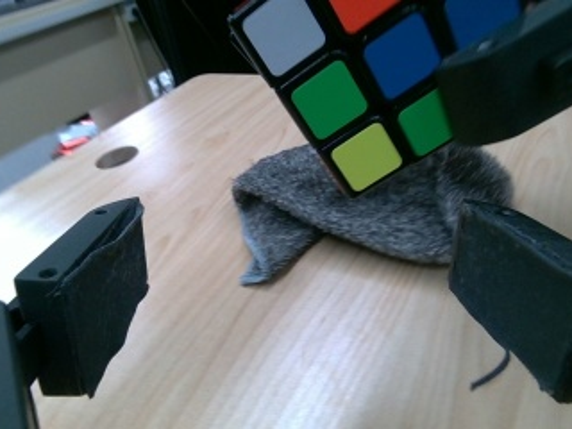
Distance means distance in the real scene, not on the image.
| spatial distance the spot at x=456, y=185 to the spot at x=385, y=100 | 17.5 cm |
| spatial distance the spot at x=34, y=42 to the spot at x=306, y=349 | 167.0 cm |
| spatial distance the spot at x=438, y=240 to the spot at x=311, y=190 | 8.7 cm |
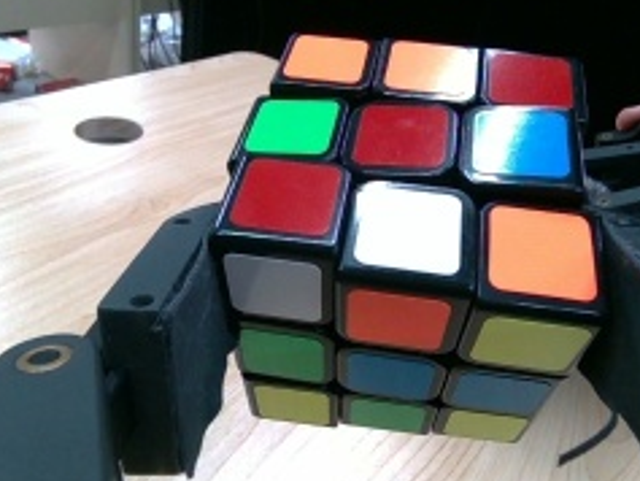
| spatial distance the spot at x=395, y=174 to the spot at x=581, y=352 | 4.1 cm |
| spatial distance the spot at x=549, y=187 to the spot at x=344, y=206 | 3.4 cm |
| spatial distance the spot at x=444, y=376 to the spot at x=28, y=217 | 30.5 cm |
